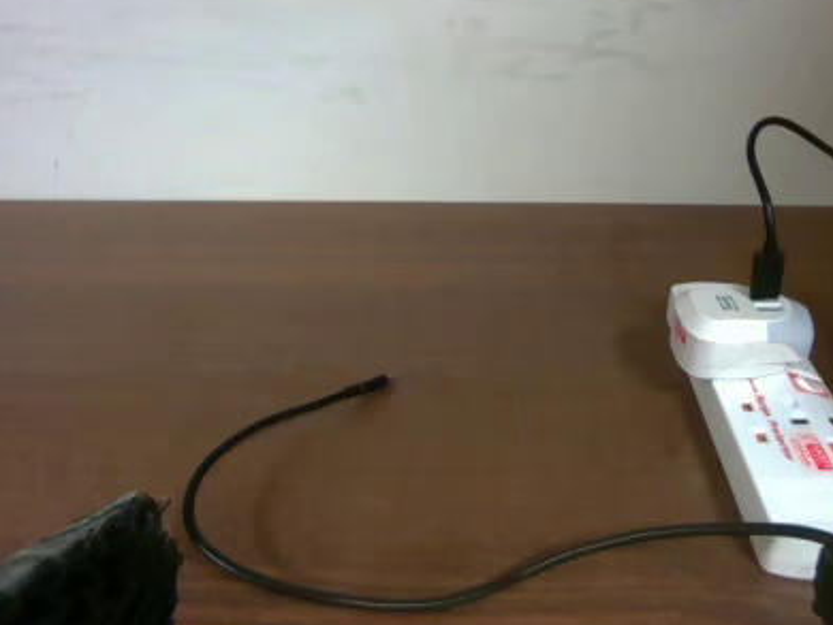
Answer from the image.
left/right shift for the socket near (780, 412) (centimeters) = right 13.4
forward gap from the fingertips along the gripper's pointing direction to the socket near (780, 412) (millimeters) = 211
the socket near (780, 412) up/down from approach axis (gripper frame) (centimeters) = down 12.8
